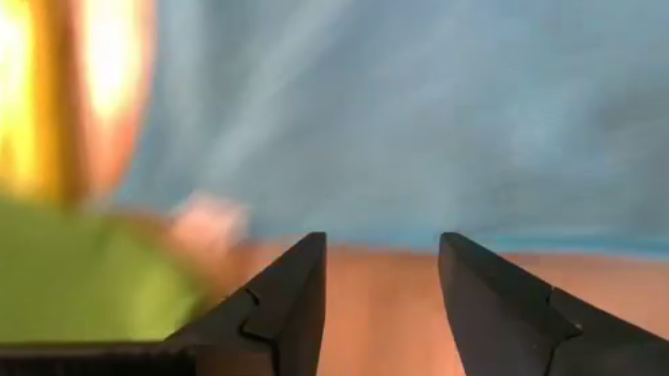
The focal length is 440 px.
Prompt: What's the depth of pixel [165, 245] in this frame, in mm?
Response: About 192 mm

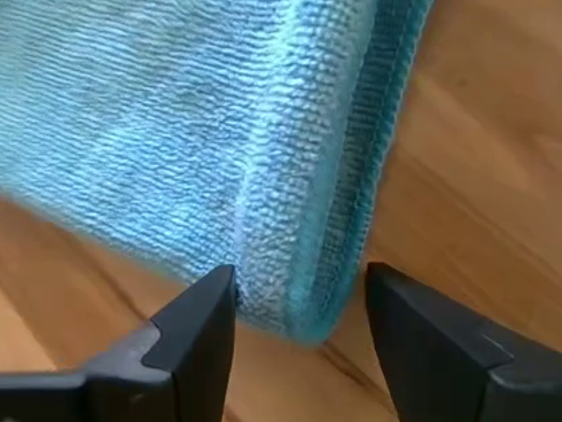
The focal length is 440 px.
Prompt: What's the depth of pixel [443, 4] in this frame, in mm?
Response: About 109 mm

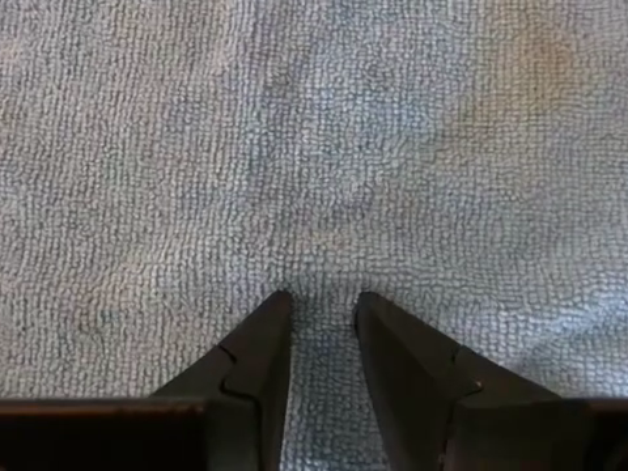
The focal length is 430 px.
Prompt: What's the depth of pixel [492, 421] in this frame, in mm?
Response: About 51 mm

